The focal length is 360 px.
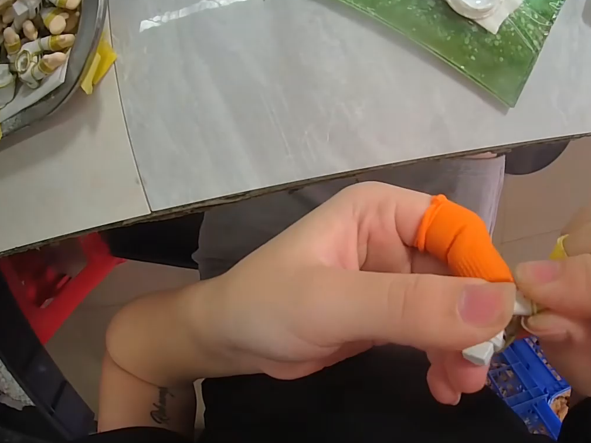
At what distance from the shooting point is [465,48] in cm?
12.5

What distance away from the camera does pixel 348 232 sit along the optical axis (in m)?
0.121

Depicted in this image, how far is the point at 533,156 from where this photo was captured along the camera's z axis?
892mm

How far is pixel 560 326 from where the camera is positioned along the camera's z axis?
66 millimetres

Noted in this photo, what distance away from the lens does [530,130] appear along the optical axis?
0.466 ft

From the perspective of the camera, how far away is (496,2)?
0.361 feet

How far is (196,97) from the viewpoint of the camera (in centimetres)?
13.9

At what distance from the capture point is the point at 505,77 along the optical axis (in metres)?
0.128

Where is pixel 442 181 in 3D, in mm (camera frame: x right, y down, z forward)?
(131, -36, 303)

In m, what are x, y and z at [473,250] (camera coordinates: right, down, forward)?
(0.053, 0.009, 0.100)

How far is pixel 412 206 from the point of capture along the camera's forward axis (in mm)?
117
